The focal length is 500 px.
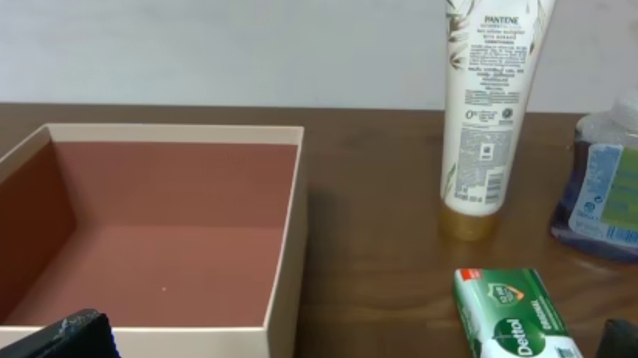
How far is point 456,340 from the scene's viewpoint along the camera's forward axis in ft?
1.008

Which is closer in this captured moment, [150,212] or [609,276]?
[609,276]

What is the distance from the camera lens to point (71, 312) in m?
0.336

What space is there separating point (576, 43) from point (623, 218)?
0.300 metres

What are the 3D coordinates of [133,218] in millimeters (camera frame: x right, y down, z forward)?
(-149, 32, 413)

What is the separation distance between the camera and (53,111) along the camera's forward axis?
61.7cm

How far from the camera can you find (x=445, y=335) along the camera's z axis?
0.311 m

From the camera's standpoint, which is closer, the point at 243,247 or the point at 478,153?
the point at 478,153

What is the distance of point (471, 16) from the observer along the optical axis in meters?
0.317

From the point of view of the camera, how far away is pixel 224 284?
0.354 metres

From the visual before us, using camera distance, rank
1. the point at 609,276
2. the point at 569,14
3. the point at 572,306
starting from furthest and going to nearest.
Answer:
the point at 569,14, the point at 609,276, the point at 572,306

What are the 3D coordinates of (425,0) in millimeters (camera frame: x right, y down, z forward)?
(121, -201, 554)

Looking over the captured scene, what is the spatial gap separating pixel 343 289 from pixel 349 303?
14 mm

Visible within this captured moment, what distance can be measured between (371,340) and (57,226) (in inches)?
9.91

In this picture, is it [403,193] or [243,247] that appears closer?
[243,247]

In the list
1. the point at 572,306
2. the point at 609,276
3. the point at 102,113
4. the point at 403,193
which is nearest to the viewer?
the point at 572,306

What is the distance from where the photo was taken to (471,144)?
1.150ft

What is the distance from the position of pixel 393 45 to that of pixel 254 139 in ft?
0.938

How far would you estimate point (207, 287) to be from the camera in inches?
13.92

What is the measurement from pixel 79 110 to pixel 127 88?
61mm

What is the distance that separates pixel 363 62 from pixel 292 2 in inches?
4.21

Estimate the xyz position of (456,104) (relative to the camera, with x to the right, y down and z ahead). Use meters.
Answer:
(0.097, -0.053, 0.348)

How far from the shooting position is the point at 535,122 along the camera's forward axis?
0.583 metres
